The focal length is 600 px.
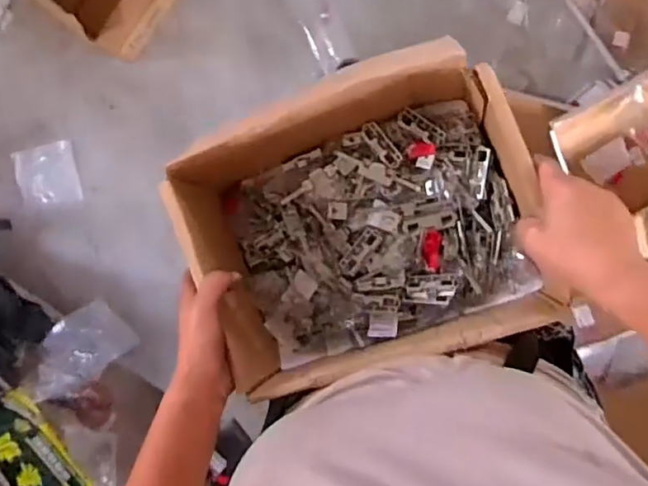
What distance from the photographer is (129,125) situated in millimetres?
1495

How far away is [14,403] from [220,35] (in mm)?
1034

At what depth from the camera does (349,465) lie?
32.9cm

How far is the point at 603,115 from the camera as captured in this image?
134.0 cm

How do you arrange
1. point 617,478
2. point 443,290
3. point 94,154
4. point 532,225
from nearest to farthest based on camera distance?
point 617,478 → point 532,225 → point 443,290 → point 94,154

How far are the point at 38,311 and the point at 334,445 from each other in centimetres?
137.7

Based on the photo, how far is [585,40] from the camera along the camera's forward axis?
56.44 inches

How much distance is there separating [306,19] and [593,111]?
0.70m

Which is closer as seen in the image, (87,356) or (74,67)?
(87,356)

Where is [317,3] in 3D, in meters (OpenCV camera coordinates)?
(-0.016, -0.588, 1.473)

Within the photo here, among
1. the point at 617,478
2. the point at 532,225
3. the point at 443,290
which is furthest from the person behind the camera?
the point at 443,290

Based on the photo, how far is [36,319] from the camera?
150.8 cm

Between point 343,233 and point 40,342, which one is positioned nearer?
point 343,233

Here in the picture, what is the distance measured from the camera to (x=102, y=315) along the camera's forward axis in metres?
1.44

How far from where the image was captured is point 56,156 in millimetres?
1581

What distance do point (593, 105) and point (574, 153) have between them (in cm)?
11.0

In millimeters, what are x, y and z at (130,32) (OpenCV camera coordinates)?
(-457, -498, 1410)

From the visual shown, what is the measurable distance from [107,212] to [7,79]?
494mm

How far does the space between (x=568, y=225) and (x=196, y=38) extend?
1.23 meters

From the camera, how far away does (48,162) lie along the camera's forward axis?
158.5cm

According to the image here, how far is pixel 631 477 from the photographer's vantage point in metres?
0.30

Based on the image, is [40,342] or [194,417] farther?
[40,342]

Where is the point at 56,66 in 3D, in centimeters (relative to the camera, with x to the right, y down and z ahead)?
(-76.3, -50.4, 169.7)
